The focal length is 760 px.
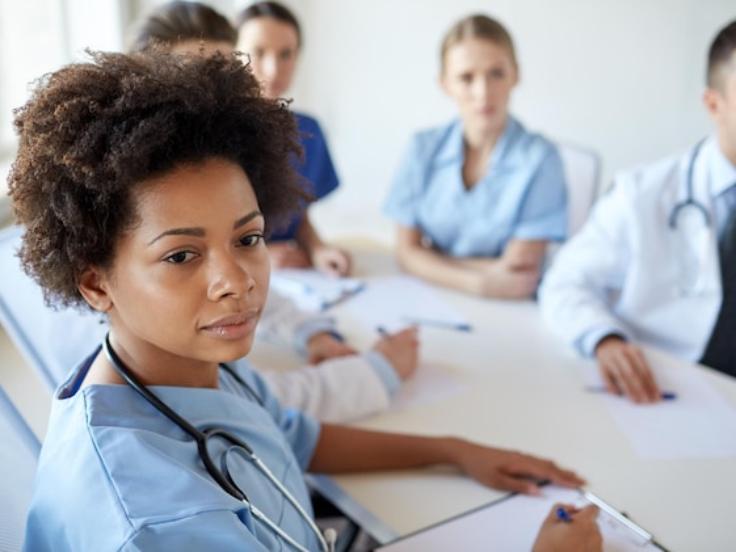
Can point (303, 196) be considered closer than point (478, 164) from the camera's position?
Yes

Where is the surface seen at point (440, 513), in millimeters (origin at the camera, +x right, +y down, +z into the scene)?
(95, 313, 1005)

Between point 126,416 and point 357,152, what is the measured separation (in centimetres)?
299

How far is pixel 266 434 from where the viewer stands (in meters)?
0.89

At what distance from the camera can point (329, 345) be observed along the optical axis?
4.60ft

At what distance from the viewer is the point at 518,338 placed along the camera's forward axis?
4.95 feet

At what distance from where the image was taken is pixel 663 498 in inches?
40.7

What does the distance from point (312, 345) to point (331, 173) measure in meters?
0.97

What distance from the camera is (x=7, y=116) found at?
7.20 ft

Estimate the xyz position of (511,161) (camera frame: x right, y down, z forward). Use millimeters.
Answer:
(374, -298, 1988)

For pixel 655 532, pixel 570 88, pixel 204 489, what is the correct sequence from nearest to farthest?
pixel 204 489
pixel 655 532
pixel 570 88

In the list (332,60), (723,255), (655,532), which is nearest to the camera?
(655,532)

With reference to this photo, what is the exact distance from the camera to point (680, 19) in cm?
252

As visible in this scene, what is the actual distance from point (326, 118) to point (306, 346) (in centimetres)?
236

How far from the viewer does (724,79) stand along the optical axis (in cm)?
163

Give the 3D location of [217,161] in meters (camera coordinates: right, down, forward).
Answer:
(-0.15, -0.12, 0.78)

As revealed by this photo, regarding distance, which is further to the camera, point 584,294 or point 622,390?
point 584,294

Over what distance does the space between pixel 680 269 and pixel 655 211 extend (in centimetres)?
13

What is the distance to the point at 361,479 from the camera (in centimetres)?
108

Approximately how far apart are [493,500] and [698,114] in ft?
6.54

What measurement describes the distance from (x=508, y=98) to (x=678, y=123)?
0.93 meters

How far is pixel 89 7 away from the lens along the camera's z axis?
2.46m

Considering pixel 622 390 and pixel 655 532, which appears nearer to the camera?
pixel 655 532
